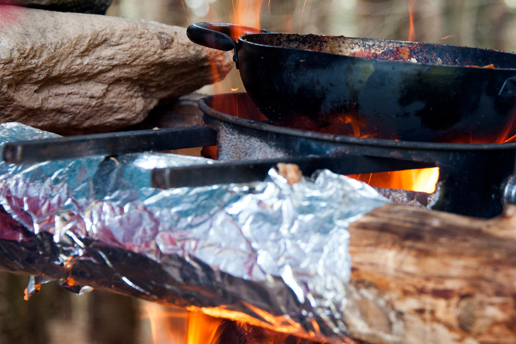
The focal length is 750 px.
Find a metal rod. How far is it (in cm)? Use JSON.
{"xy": [264, 165], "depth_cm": 53.0}
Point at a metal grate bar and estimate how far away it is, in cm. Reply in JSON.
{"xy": [108, 143], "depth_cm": 56.5}
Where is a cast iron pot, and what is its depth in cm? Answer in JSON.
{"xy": [393, 83], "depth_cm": 56.5}
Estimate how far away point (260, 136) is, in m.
0.60
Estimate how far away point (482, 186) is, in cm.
56.9
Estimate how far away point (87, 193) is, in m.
0.57
